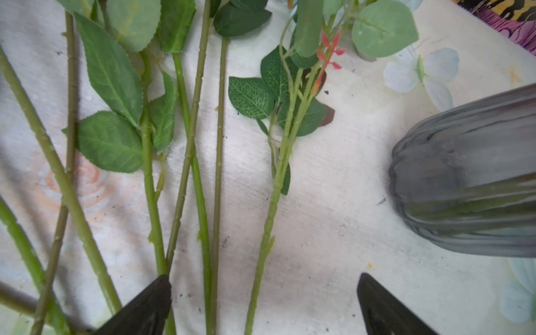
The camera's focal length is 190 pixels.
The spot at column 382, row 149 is 0.0 cm above the table.
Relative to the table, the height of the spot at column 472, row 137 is 6.5 cm.
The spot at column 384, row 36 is 4.5 cm above the table.
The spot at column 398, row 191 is 2.1 cm above the table.
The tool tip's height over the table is 3.8 cm.
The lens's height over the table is 13.8 cm.
